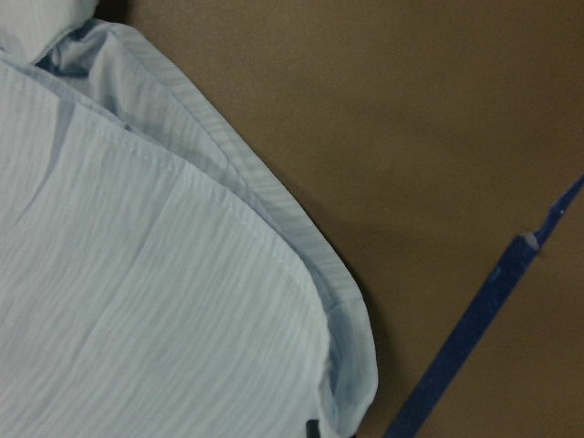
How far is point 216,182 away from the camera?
0.593 feet

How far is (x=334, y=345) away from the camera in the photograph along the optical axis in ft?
0.560

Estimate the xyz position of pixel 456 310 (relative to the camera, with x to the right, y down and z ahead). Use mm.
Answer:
(63, 36, 164)

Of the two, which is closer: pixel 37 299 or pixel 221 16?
pixel 221 16

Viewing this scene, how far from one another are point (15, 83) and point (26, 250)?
7.6 cm

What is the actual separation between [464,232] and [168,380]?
0.141 meters

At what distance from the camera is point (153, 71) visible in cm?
18.3

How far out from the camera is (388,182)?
0.165 metres

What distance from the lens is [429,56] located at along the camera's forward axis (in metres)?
0.158

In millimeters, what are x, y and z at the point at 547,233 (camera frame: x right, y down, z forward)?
(94, 6, 156)

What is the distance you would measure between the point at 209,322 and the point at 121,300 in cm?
4.2

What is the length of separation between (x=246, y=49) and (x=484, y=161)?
104 mm

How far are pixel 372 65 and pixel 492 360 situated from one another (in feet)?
0.405

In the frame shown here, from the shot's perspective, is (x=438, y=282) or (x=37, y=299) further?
(x=37, y=299)

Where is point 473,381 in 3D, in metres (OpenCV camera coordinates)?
(0.071, 0.065, 0.166)

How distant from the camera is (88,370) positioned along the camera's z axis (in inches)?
7.71

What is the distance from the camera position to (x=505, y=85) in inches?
6.02

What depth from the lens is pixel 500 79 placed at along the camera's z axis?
0.153 meters

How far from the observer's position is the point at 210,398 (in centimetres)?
18.4

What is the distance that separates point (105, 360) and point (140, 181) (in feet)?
0.278

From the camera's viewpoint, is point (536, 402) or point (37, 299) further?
point (37, 299)
